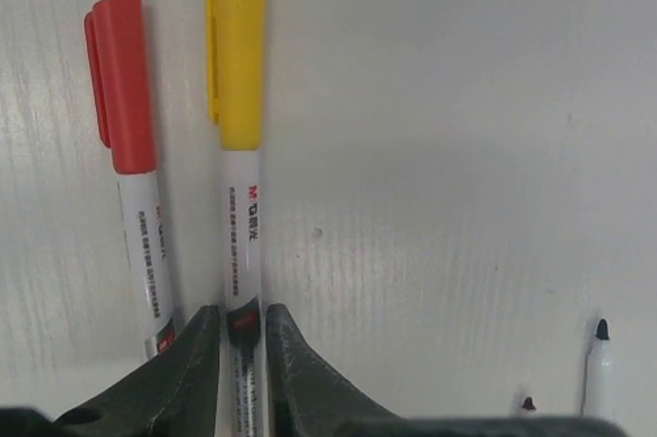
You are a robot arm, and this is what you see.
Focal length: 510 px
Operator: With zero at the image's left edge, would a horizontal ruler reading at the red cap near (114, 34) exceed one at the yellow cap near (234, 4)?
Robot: no
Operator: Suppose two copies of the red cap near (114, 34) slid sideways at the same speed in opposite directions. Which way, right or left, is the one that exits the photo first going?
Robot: left
